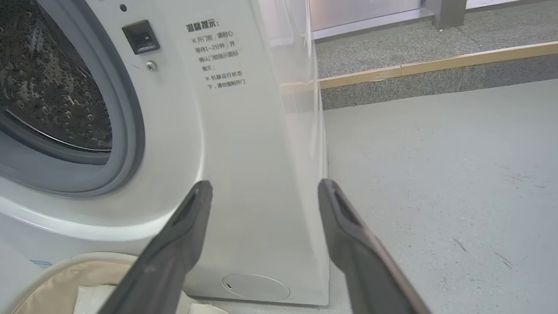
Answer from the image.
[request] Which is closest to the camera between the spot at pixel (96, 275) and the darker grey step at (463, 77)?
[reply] spot at pixel (96, 275)
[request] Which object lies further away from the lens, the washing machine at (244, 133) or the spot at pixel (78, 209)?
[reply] spot at pixel (78, 209)
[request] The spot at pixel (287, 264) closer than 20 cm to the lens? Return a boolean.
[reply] False
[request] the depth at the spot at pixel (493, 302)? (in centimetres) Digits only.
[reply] 43.5
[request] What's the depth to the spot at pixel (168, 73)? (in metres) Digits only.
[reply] 0.213
